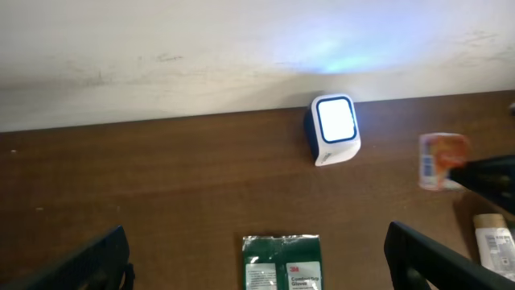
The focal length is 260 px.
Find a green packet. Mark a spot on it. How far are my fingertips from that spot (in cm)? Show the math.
Where the fingertips would meet: pixel (256, 238), depth ≈ 9.5 cm
Green packet: pixel (282, 258), depth ≈ 45.5 cm
Forward = object depth - fingertip depth = 45.5 - 9.5 = 36.0 cm
Right of the fingertips ≈ 4.1 cm
Down from the fingertips ≈ 16.3 cm
Distance = √(forward² + right² + down²) = √(36.0² + 4.1² + 16.3²) = 39.7 cm
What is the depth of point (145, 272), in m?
0.425
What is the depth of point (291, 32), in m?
0.380
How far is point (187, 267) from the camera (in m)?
0.436
